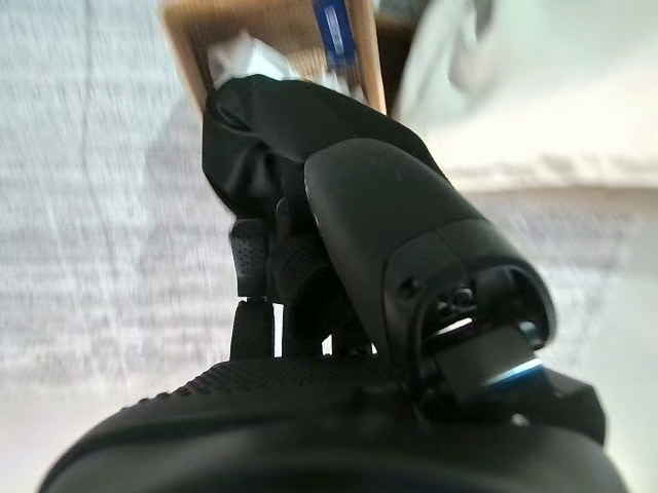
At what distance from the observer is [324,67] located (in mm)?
617

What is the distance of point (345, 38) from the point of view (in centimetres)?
56.9

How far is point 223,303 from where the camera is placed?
1205 mm

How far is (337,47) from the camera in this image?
1.911 ft

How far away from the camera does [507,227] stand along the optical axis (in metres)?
1.134

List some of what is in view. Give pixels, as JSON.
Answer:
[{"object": "black cloth", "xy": [298, 118]}, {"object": "basket", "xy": [189, 57]}]
